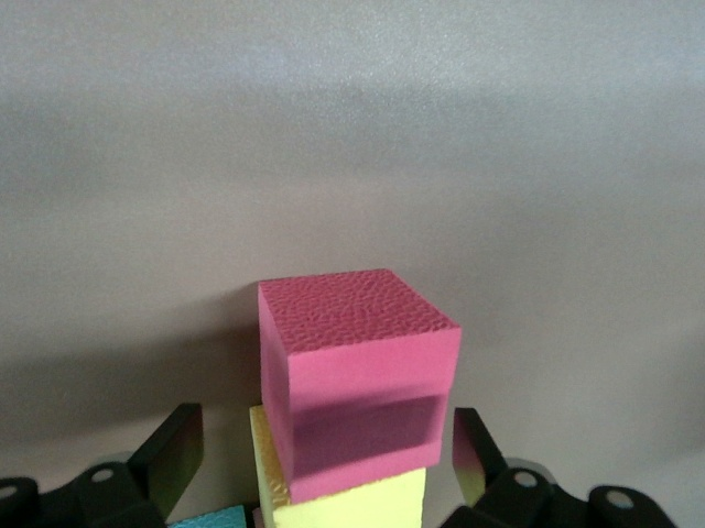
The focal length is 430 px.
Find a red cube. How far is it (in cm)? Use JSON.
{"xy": [355, 380], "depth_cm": 13.1}
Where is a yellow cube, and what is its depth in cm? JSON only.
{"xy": [342, 501], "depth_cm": 15.8}
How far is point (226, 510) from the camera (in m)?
0.21
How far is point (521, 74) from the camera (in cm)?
18.1
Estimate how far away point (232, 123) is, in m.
0.15
